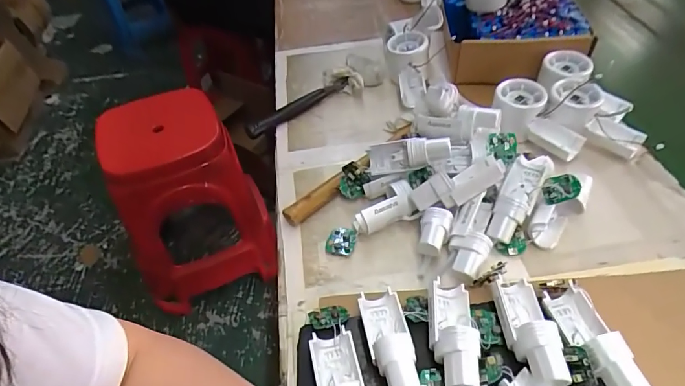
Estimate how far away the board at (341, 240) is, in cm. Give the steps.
Edge pixels: (325, 242), (356, 242)
Physical size across the line of sight ≈ 3.2 cm
Apparent size = 356 - 325 = 31 px
Focal length ≈ 420 px
Depth = focal length · physical size / apparent size = 420 · 3.2 / 31 = 43.4 cm
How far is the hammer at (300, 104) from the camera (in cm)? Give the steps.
Edge pixels: (245, 128), (359, 74)
Physical size across the line of sight ≈ 17.8 cm
Apparent size = √((359 - 245)² + (128 - 74)²) = 126 px
Depth = focal length · physical size / apparent size = 420 · 17.8 / 126 = 59.3 cm
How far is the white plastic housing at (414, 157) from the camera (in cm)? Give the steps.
Edge pixels: (370, 161), (451, 147)
Physical size across the line of sight ≈ 8.7 cm
Apparent size = √((451 - 370)² + (161 - 147)²) = 82 px
Depth = focal length · physical size / apparent size = 420 · 8.7 / 82 = 44.6 cm
